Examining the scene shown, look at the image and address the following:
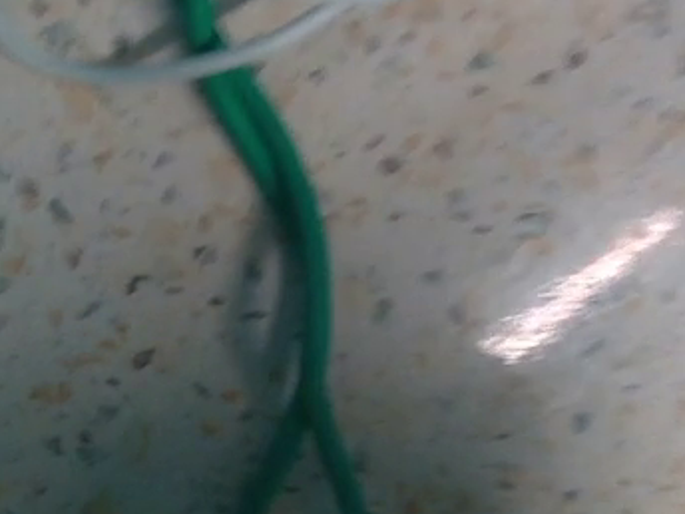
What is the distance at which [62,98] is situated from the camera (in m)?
0.085

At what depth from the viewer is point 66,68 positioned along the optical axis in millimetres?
84

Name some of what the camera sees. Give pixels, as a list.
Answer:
- dark green cable (315, 337)

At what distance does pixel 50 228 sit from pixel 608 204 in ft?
0.222

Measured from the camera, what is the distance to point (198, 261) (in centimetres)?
9.0

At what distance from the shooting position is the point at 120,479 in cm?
9.0

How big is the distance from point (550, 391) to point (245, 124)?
0.170ft

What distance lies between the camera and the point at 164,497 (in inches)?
3.61

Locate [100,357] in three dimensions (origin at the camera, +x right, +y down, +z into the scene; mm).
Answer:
(-27, 12, 88)

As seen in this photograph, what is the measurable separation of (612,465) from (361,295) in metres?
0.044

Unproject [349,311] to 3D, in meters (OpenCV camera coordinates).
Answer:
(0.001, 0.007, 0.094)

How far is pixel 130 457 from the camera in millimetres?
90

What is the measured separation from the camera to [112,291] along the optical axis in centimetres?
8.8

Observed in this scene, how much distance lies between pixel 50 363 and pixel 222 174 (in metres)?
0.029

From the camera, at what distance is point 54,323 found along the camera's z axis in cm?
8.7
